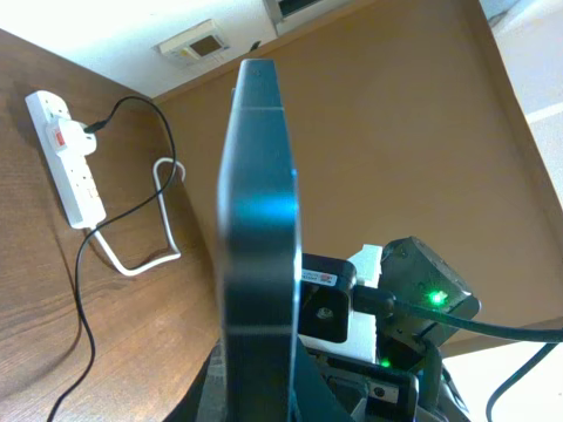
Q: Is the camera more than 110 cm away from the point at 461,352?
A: nope
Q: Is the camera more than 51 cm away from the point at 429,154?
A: yep
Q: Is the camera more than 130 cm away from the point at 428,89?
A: nope
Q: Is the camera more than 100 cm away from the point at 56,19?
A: nope
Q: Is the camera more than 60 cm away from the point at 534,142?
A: yep
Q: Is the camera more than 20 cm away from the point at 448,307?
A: yep
